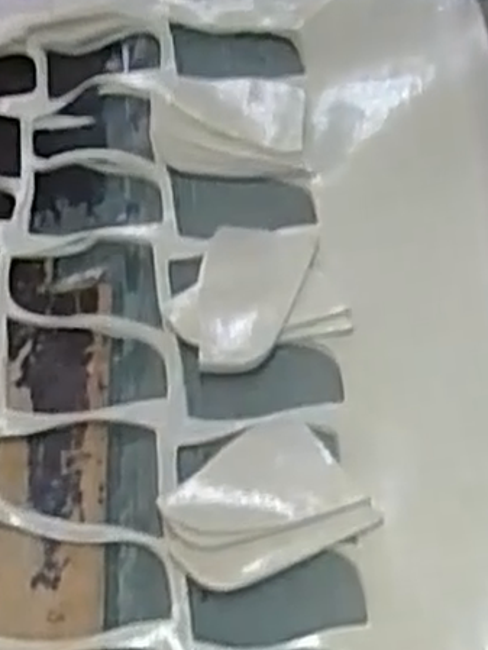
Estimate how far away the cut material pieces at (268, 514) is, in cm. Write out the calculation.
Opposite edges: (170, 554), (340, 463)
Physical size ≈ 10.0 cm
Size in the image = sqrt((340 - 170)^2 + (554 - 463)^2) = 193 px
Focal length ≈ 1010 px
Depth = focal length * physical size / size in the image = 1010 * 10.0 / 193 = 52.3 cm
